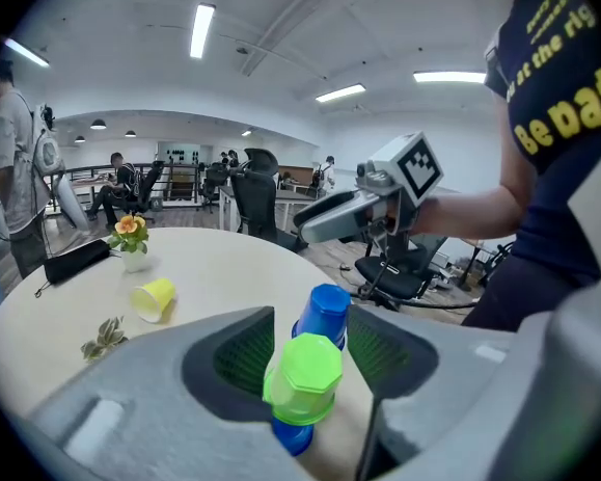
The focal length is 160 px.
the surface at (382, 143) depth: 3.10 m.
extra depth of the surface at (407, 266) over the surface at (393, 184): 1.08 m.
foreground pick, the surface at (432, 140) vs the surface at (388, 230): The surface at (388, 230).
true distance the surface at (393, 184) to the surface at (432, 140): 3.91 m.
